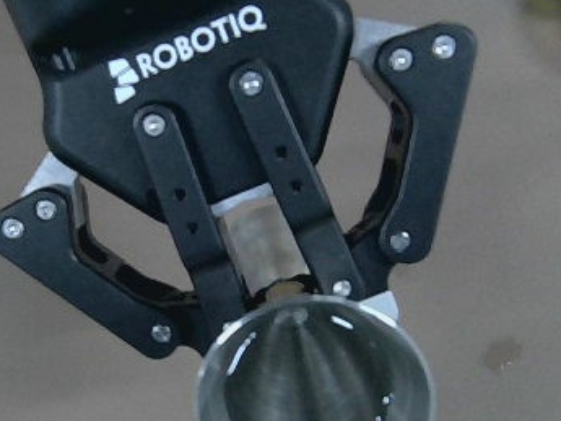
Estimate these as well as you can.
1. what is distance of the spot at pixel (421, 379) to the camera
6.0 inches.
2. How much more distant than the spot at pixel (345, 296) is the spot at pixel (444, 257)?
7.8 inches.
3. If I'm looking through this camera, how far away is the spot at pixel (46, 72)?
7.3 inches.
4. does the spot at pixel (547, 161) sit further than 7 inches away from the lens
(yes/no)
Yes.
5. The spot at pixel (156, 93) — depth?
7.3 inches.
